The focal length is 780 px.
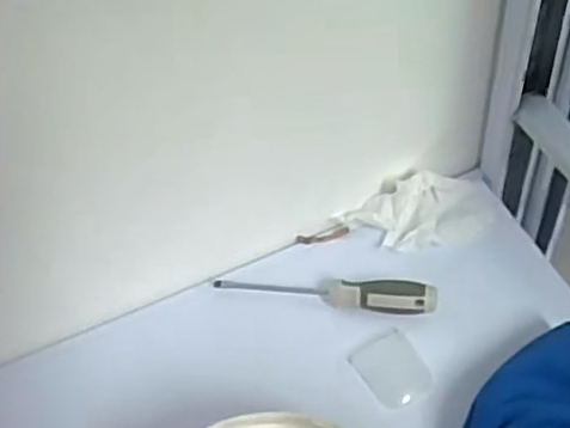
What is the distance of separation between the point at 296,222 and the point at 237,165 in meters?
0.075

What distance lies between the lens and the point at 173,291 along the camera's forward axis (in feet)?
2.307

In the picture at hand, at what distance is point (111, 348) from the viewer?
66.3cm

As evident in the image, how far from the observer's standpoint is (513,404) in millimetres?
546

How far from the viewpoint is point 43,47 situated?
24.20 inches

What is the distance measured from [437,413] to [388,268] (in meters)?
0.134

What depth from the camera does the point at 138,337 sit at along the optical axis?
2.182 feet

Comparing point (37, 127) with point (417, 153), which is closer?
point (37, 127)

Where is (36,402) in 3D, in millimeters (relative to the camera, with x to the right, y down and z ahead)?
(-200, 152, 641)

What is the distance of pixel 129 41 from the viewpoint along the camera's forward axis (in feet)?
2.102

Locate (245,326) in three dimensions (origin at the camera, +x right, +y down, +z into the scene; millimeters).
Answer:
(-33, 95, 658)

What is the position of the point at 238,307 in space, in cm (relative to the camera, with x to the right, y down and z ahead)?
(-4.0, 8.0, 67.0)

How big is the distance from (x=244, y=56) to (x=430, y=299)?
257 millimetres

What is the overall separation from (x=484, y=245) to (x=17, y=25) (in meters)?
0.416

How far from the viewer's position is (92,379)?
2.111 feet

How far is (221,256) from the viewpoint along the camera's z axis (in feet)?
2.321

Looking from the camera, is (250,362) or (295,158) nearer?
(250,362)

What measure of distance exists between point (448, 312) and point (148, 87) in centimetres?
31.0

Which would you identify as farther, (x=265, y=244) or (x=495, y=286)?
(x=265, y=244)

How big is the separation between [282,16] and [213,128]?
0.370 ft

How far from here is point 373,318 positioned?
64.2cm
